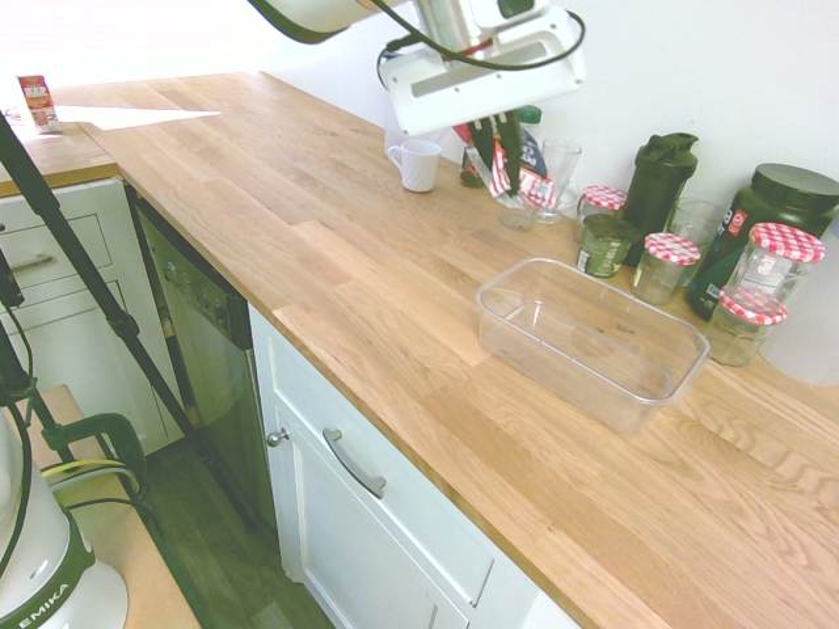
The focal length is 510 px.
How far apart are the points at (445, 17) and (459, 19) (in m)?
0.013
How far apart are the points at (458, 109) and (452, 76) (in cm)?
3.2
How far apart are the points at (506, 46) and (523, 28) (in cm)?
2.5
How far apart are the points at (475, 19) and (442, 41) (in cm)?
3.6
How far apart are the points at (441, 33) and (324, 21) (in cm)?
10.8
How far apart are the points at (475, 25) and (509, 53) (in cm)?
4.7
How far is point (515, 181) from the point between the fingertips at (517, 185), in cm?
1.5
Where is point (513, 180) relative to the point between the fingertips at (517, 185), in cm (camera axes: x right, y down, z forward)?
-0.7, -0.2, -1.5
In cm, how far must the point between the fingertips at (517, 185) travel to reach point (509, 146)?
5.3
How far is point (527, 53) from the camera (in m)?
0.481
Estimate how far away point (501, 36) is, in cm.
47.3
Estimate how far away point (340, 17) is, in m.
0.427
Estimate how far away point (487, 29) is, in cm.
47.7
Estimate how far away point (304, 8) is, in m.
0.421
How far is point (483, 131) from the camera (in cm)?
55.1
